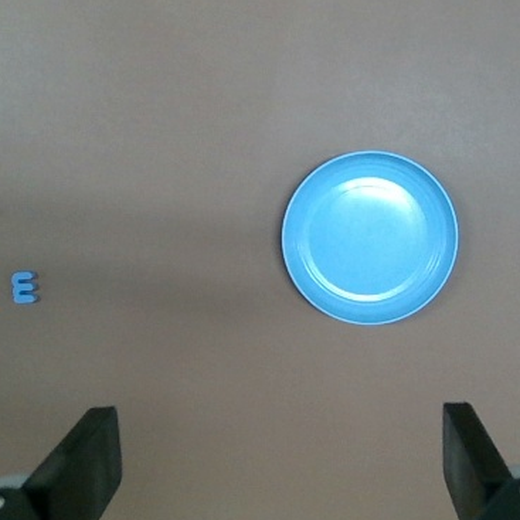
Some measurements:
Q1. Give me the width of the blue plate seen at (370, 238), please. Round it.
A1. Around 0.20 metres.

